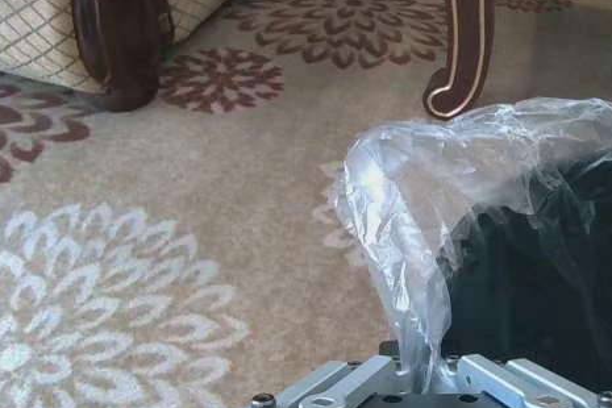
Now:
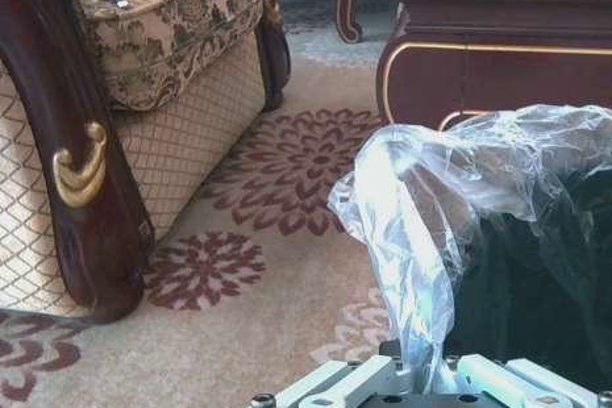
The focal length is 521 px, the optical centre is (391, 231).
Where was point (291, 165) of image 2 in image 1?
[322, 2]
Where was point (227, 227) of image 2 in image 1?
[248, 47]
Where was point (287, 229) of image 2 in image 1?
[310, 58]
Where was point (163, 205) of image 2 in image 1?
[186, 5]
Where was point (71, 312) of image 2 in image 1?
[83, 84]
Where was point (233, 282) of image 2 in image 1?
[249, 95]
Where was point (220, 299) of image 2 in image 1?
[234, 107]
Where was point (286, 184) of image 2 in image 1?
[314, 19]
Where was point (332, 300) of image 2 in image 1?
[348, 126]
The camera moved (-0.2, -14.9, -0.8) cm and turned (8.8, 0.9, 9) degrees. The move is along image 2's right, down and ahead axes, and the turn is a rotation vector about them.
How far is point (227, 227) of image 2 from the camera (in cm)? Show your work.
Match in image 1: (248, 47)
Lens distortion: small
Corrected for the turn = (248, 47) rotated by (-8.8, -0.9, -9) degrees = (225, 156)
Disparity in y = 156 - 227 = -71 px
Pixels from centre = 156 - 231 = -75 px
Depth = (focal length * move down - pixels from centre * move ahead) / disparity = (521 * (-14.9) - (-75) * (-0.8)) / (-71) = (-7762.9 - 60) / (-71) = -7822.9 / (-71) = 110.2 cm
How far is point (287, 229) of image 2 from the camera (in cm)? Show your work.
Match in image 1: (310, 58)
Lens distortion: small
Corrected for the turn = (310, 58) rotated by (-8.8, -0.9, -9) degrees = (286, 157)
Disparity in y = 157 - 229 = -72 px
Pixels from centre = 157 - 231 = -74 px
Depth = (focal length * move down - pixels from centre * move ahead) / disparity = (521 * (-14.9) - (-74) * (-0.8)) / (-72) = (-7762.9 - 59.2) / (-72) = -7822.1 / (-72) = 108.6 cm
